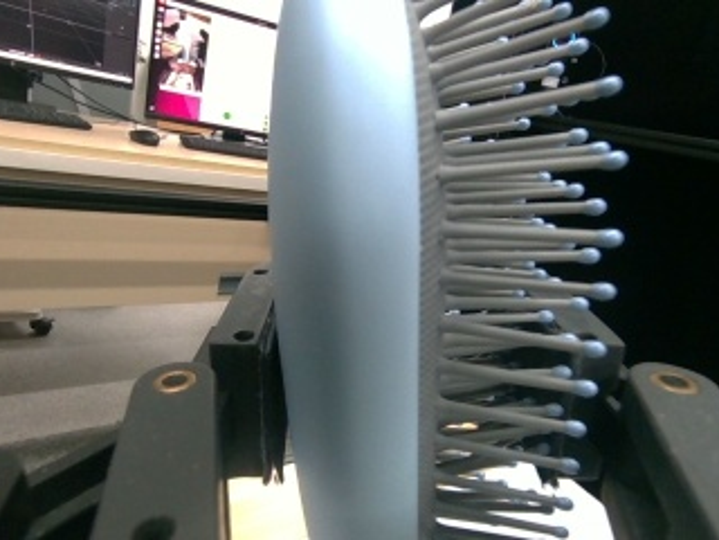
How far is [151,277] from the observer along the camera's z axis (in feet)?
4.285

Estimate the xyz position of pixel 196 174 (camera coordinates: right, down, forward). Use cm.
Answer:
(-39.7, -23.3, 117.2)

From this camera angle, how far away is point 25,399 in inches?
51.59

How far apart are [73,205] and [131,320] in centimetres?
111.9

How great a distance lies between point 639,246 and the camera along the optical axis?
1.164m

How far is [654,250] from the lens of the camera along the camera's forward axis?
1.133m

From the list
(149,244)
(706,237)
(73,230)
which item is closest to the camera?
(706,237)

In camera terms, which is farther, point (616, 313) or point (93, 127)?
point (93, 127)

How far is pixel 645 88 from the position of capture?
1.103m

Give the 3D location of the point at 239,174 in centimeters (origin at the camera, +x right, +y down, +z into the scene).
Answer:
(-32.0, -25.3, 128.3)

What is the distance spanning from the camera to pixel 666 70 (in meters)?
1.065

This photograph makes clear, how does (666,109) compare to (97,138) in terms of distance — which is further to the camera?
(97,138)

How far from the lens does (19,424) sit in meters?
1.227

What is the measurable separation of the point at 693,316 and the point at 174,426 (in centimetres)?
125.7

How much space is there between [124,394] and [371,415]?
1576mm

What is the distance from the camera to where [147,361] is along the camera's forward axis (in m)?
1.617

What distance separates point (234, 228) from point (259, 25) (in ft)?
2.147

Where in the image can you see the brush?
[349, 280]
